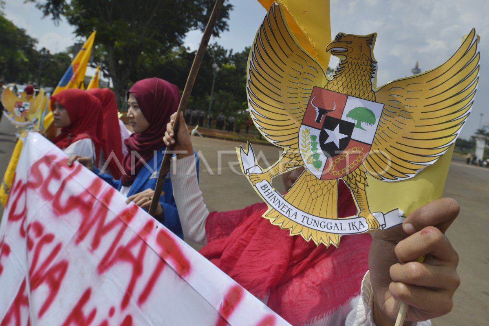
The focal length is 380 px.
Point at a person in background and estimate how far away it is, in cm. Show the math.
Position in the image: (147, 149)
Opposite edges: (147, 79), (154, 217)
Size in pixels = √((154 − 147)² + (217 − 79)²) = 138 px
Actual size ≈ 52.8 cm
Depth = focal length × actual size ÷ size in pixels = 380 × 52.8 ÷ 138 = 145.4 cm
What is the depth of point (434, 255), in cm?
60.2
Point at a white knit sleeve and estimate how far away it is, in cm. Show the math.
Position in the image: (188, 199)
Opposite edges: (181, 159), (197, 243)
Size in pixels = √((197 − 181)² + (243 − 159)²) = 86 px
Actual size ≈ 24.2 cm
Depth = focal length × actual size ÷ size in pixels = 380 × 24.2 ÷ 86 = 106.9 cm
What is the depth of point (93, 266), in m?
1.011
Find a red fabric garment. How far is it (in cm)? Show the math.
Position in the image: (157, 118)
Opposite edges: (130, 184), (163, 80)
Size in pixels = √((163 − 130)² + (184 − 80)²) = 109 px
Actual size ≈ 42.9 cm
Depth = focal length × actual size ÷ size in pixels = 380 × 42.9 ÷ 109 = 149.6 cm
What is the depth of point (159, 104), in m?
1.509
